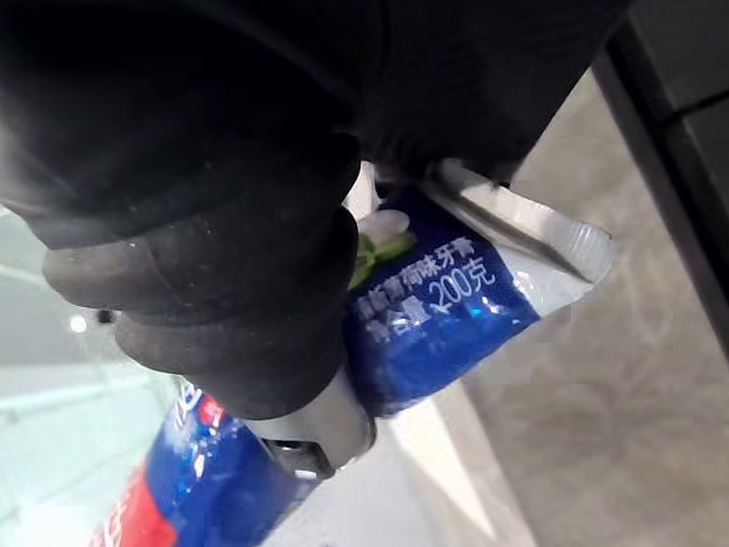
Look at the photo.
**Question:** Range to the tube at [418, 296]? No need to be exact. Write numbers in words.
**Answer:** Eight centimetres.

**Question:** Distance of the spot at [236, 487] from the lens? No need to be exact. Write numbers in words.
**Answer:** Eight centimetres.

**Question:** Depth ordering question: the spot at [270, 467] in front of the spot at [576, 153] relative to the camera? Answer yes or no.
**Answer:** Yes.

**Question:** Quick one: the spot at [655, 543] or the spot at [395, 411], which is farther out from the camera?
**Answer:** The spot at [655, 543].

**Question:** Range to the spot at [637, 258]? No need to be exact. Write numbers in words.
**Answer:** Twenty-one centimetres.

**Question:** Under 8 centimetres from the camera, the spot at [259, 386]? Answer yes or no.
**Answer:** Yes.

